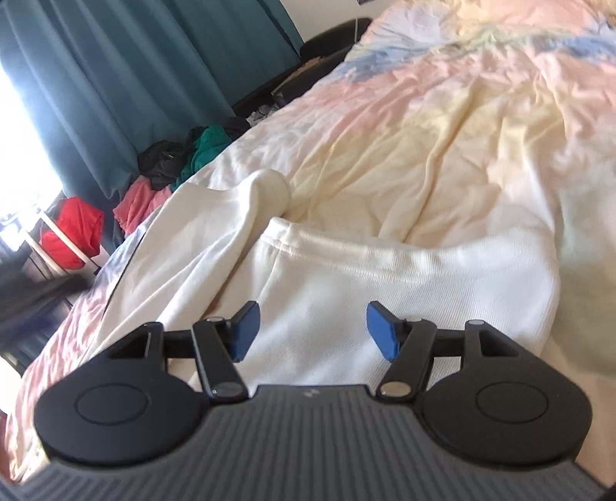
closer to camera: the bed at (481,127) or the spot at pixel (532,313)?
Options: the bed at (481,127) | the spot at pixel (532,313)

the spot at pixel (532,313)

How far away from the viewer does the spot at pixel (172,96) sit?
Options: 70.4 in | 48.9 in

48.9 in

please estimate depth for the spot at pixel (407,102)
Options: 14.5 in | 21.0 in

14.5 in

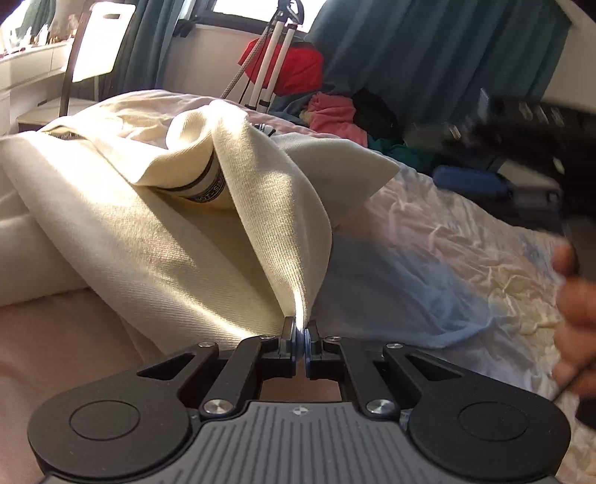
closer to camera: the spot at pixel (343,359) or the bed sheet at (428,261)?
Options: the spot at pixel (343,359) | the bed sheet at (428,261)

the spot at pixel (343,359)

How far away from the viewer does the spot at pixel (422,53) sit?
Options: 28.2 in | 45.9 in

45.9 in

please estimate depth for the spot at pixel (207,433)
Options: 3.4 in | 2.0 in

2.0 in

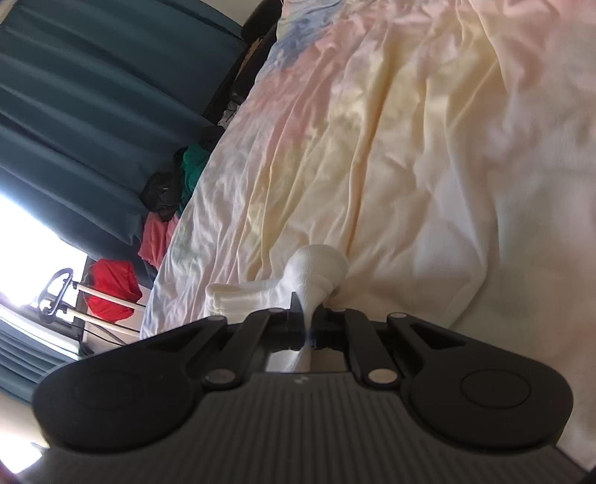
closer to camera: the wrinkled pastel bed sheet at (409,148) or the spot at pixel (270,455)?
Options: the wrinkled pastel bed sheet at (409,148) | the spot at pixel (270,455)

the spot at pixel (270,455)

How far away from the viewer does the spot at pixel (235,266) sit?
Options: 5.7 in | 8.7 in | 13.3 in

13.3 in

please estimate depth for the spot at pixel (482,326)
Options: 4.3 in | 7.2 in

4.3 in

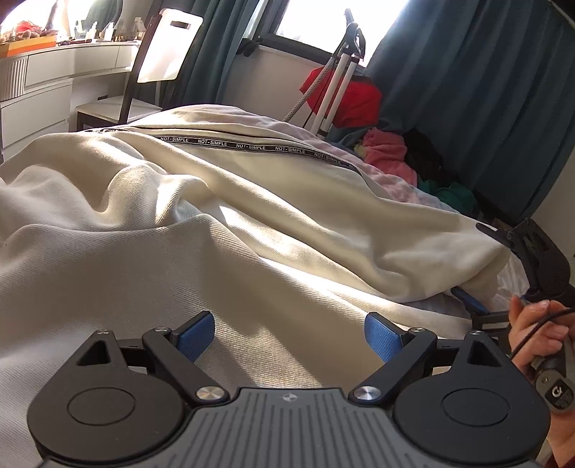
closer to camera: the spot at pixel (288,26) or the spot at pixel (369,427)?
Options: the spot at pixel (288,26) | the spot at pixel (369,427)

the spot at pixel (369,427)

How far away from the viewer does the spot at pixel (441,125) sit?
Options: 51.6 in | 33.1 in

51.6 in

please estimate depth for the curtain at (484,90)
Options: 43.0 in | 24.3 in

43.0 in

